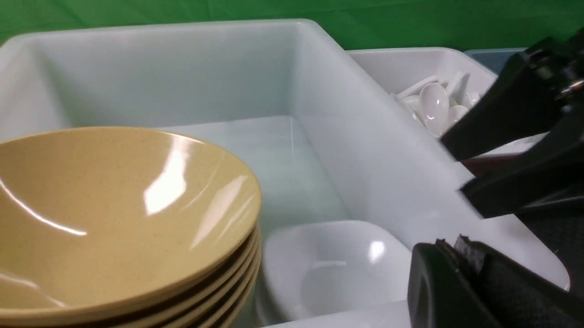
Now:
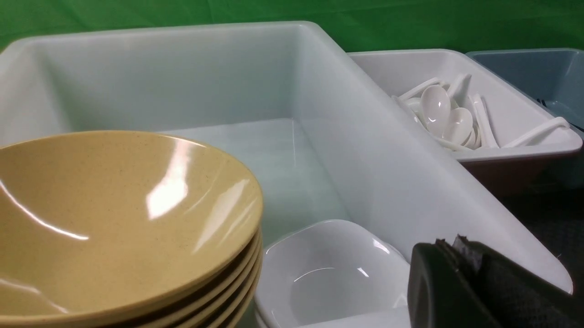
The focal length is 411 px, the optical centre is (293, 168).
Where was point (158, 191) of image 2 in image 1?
[155, 187]
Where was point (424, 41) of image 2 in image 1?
[422, 39]
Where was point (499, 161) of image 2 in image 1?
[497, 159]
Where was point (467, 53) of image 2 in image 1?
[465, 52]
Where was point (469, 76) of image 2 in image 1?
[467, 74]
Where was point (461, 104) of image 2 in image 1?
[460, 101]
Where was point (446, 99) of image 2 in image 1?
[445, 97]
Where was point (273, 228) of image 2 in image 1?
[271, 225]
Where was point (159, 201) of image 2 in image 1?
[156, 197]
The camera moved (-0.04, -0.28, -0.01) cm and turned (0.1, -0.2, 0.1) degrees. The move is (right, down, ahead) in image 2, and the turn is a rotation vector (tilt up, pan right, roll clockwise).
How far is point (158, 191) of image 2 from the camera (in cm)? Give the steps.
Same point in image 1: (155, 187)
Lens distortion: small
Without the rotation = (155, 187) rotated by (-0.1, 0.2, -0.1) degrees = (157, 188)
Parallax in y = 188 − 191 = -3 px, too small to triangulate
Depth by eye ≈ 36.4 cm
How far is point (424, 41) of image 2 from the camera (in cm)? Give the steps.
Same point in image 1: (422, 39)
Lens distortion: small
Without the rotation = (422, 39) rotated by (-0.1, 0.2, -0.1) degrees = (423, 39)
Parallax in y = 39 − 41 = -2 px, too small to triangulate
Depth by eye ≈ 69.1 cm
